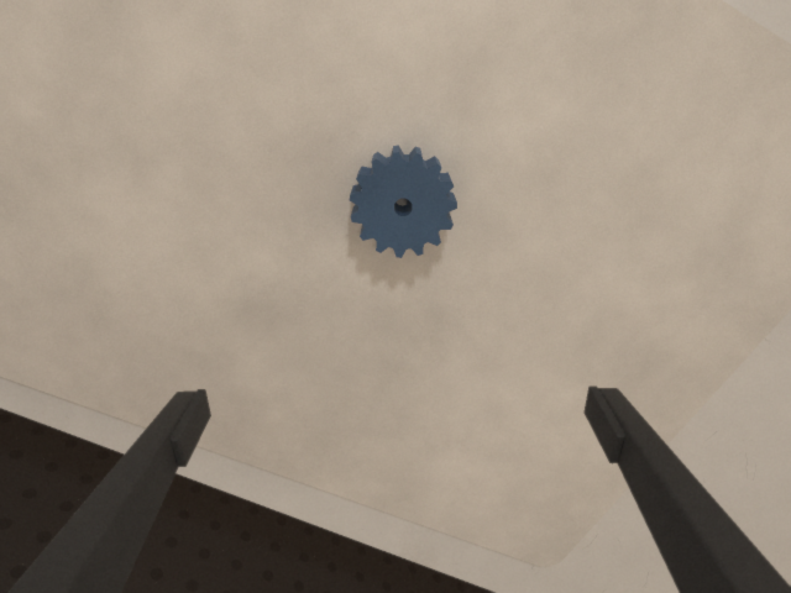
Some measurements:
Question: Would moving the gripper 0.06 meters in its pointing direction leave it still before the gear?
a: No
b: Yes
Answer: b

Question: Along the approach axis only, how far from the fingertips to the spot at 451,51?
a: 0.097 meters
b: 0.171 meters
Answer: b

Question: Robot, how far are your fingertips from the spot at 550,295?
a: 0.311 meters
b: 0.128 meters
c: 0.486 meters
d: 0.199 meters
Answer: d

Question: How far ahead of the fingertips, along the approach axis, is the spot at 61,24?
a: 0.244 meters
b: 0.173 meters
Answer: b

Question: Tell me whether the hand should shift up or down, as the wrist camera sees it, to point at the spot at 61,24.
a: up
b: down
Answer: a

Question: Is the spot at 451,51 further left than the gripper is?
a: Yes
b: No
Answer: b

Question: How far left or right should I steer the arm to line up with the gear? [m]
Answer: right 0.006 meters

